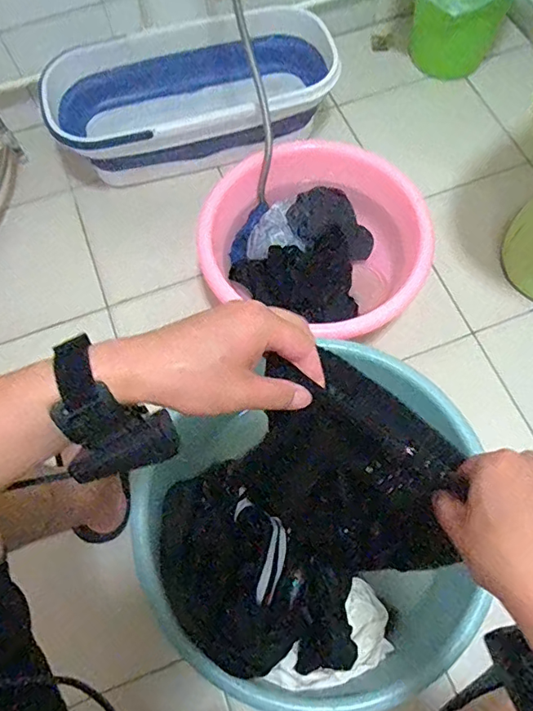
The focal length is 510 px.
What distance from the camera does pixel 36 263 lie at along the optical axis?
1.033 m

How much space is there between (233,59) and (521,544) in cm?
106.5

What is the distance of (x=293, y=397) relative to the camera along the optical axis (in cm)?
35.5

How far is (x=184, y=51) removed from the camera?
102.2 centimetres

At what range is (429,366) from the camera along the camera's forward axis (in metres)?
0.893

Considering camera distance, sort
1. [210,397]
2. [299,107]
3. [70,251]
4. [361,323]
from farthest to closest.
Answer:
[70,251], [299,107], [361,323], [210,397]

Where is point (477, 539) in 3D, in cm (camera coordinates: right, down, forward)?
(12.6, 11.0, 30.0)

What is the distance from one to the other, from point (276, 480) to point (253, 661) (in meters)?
0.213

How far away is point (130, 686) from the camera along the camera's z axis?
2.315 ft

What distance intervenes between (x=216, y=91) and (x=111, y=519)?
85.2 cm

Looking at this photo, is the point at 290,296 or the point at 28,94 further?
the point at 28,94

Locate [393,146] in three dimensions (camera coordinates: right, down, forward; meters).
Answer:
(0.273, -0.447, 1.102)

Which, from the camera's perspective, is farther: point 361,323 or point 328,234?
point 328,234

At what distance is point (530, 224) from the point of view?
3.000ft

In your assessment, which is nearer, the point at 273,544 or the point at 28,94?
the point at 273,544

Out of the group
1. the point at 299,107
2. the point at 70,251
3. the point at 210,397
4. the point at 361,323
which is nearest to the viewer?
the point at 210,397

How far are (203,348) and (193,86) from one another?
94.4cm

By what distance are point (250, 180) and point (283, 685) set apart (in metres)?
0.750

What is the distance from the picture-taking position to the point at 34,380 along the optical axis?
293 mm

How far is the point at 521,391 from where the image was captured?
2.958ft

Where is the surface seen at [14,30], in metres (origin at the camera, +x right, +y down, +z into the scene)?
(-0.464, -0.597, 0.960)

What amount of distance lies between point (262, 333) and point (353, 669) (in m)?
0.485

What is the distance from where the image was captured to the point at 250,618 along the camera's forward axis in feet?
1.931
